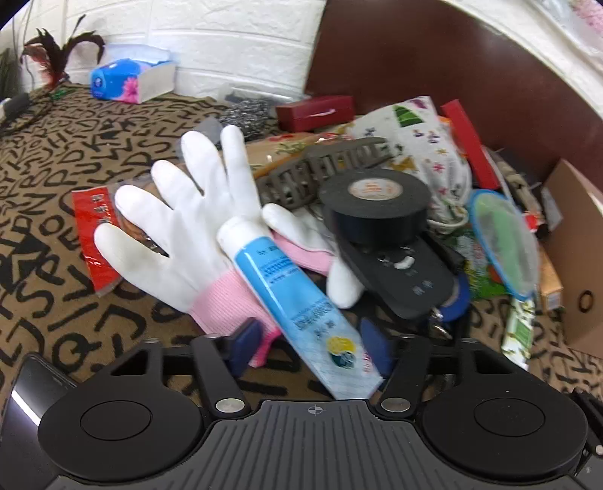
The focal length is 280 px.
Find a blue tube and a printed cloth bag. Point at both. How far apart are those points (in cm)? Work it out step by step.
Blue tube: pixel (286, 290), depth ≈ 16.0 cm
Printed cloth bag: pixel (426, 150), depth ≈ 20.4 cm
Gap in the image plane ≈ 15.1 cm
Depth gap = 20.4 - 16.0 = 4.4 cm
Total distance = √(gap in the image plane² + depth gap²) = √(15.1² + 4.4²) = 15.7 cm
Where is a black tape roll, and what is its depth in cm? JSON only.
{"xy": [377, 210], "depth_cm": 16.4}
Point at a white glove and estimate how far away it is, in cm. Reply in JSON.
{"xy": [176, 234], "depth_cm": 16.2}
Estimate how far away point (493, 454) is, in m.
0.04
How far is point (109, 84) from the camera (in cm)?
31.6
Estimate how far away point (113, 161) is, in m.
0.23
